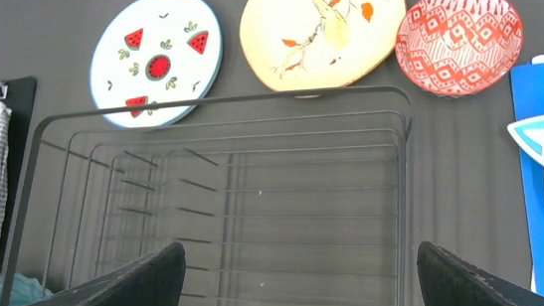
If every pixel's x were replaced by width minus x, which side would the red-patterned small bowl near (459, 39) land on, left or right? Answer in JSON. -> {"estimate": "left"}
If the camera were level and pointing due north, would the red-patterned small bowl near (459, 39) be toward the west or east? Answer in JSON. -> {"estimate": "east"}
